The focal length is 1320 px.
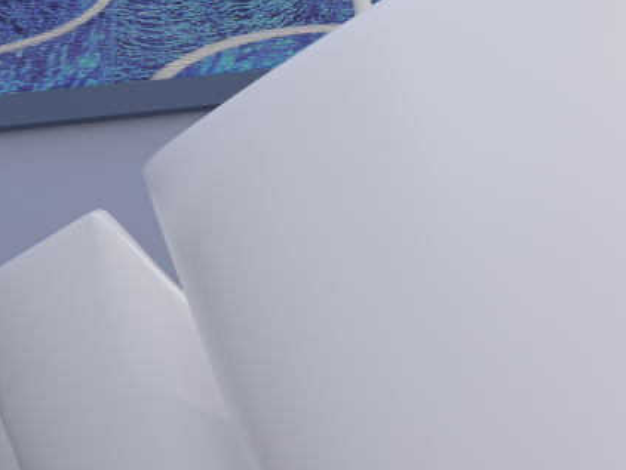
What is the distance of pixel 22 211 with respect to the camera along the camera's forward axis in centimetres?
252

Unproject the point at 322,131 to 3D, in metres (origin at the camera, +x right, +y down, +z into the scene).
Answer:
(0.00, -0.04, 0.49)

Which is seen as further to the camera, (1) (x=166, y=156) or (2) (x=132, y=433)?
(2) (x=132, y=433)

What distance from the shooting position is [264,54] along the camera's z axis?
271 centimetres

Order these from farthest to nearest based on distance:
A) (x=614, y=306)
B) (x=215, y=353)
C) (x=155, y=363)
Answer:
(x=155, y=363)
(x=215, y=353)
(x=614, y=306)

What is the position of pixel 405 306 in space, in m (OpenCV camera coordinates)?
(0.03, 0.03, 0.48)

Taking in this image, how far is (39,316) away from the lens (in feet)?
3.20

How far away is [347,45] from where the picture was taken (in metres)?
0.47

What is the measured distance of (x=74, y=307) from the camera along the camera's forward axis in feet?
3.10

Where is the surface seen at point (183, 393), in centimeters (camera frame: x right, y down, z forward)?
(-9, 11, 92)

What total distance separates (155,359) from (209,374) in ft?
0.13

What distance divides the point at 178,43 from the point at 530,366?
2.25m

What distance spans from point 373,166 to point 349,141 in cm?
1

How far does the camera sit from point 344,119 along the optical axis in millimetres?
477

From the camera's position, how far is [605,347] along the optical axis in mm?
431

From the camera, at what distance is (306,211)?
51 centimetres

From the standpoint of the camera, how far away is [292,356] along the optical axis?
0.54m

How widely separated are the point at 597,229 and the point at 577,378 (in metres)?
0.05

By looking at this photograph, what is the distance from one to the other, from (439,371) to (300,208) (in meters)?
0.08

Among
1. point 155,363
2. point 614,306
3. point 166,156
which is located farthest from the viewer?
point 155,363

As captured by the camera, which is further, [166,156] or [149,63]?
[149,63]

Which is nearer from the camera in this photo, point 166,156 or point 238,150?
point 238,150

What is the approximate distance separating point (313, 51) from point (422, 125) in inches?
2.1
